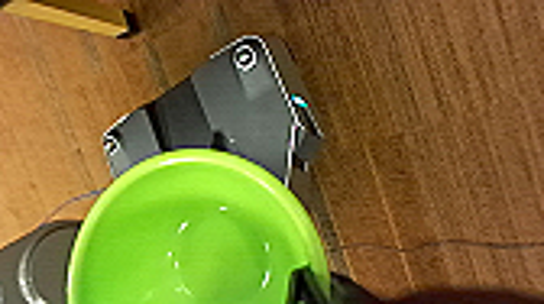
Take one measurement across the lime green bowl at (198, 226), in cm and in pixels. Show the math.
Actual span ≈ 13.0 cm
Edges: (82, 226), (312, 226)
Apparent span = 312 - 82 = 230 px
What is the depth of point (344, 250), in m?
1.020
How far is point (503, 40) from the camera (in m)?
0.763
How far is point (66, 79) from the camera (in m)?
1.318
